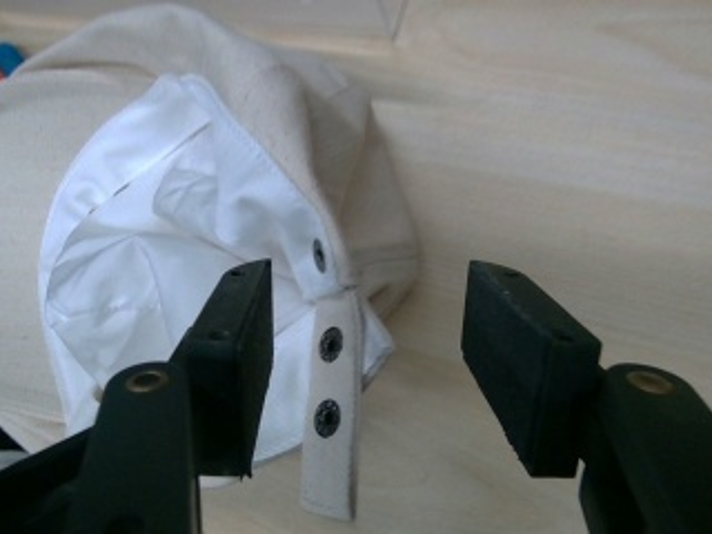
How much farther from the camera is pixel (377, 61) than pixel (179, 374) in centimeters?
16.7 centimeters
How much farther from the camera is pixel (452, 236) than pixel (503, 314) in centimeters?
12.5 centimeters
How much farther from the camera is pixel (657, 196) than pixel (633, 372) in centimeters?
12.1 centimeters
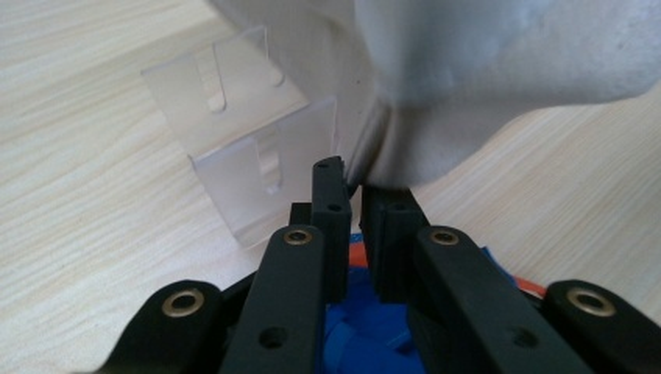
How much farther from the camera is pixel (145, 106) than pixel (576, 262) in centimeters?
5.2 centimeters
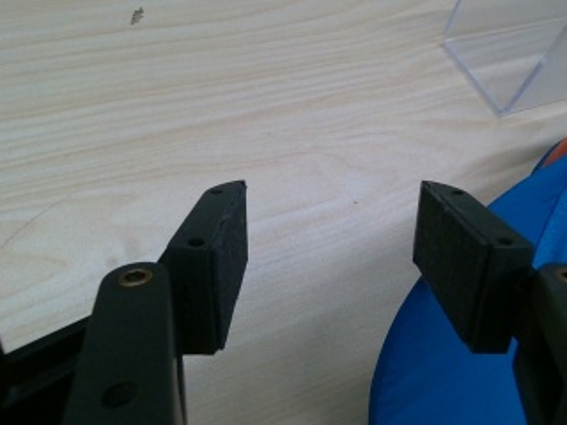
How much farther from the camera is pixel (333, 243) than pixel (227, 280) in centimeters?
7.1 centimeters
